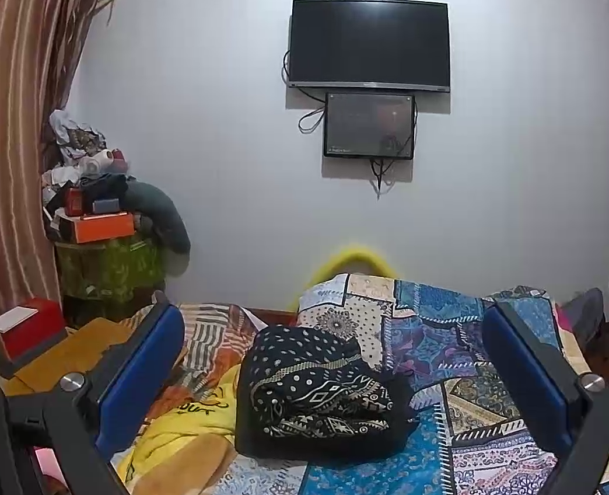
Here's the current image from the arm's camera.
From the camera's point of view, is the patchwork bedspread near (x=379, y=488) more than 0.3 m away?

yes

please estimate depth for the surface at (x=290, y=149)

1.63 m

Which is the far one, the surface at (x=142, y=112) or the surface at (x=121, y=250)?

the surface at (x=142, y=112)

Estimate depth: the surface at (x=588, y=277).

1.54 m

What's the depth to the surface at (x=331, y=121)?

1.50 m

Depth estimate for the surface at (x=604, y=199), please.

1.42 m

What depth does the camera see the surface at (x=439, y=114) at?

1.48 m

